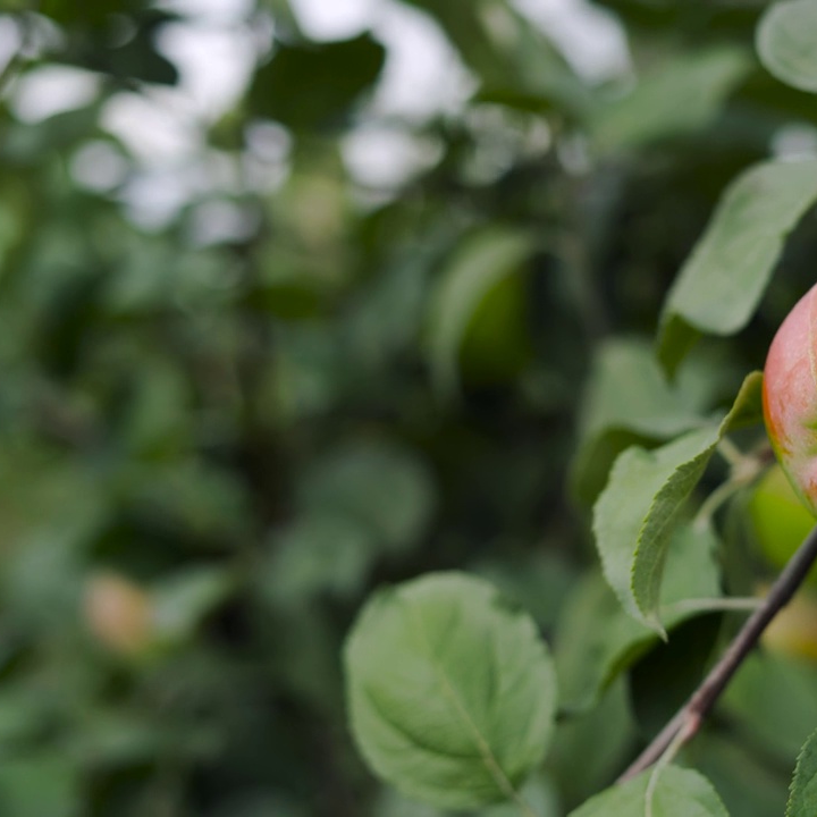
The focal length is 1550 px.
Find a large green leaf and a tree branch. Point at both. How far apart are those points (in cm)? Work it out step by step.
Large green leaf: at (657, 505), depth ≈ 32.6 cm
Tree branch: at (731, 657), depth ≈ 36.1 cm
Gap in the image plane ≈ 4.2 cm
Depth gap = 36.1 - 32.6 = 3.5 cm
Straight-line distance = √(gap in the image plane² + depth gap²) = √(4.2² + 3.5²) = 5.5 cm
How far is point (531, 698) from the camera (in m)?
0.426
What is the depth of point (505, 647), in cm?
43.0
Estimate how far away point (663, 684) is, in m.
0.432
